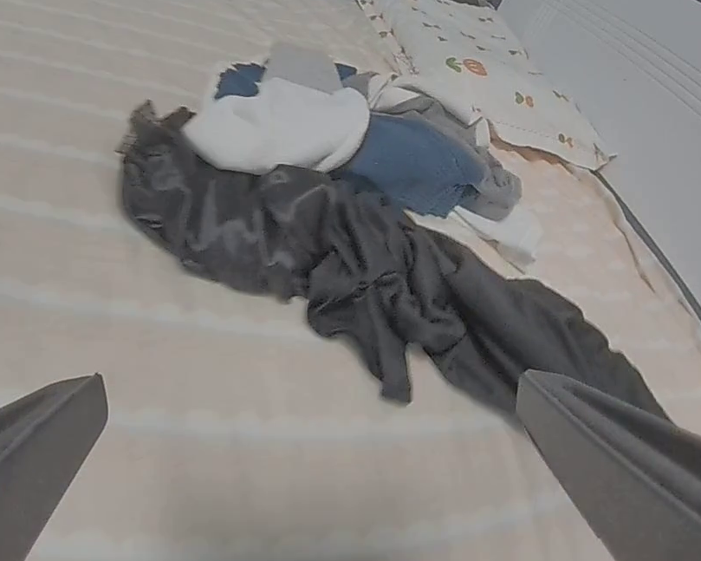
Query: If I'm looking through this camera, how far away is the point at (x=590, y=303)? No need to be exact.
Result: It's 56 centimetres away.
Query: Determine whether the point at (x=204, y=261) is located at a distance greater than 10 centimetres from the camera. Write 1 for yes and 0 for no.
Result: 1
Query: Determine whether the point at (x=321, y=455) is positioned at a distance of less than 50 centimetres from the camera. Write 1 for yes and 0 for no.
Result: 1
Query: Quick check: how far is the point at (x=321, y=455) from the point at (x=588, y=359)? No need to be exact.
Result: Around 22 centimetres, point to point.
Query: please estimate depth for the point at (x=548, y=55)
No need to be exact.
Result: I'd say 97 centimetres.
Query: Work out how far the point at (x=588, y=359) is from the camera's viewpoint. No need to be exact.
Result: The camera is 35 centimetres from the point at (x=588, y=359).
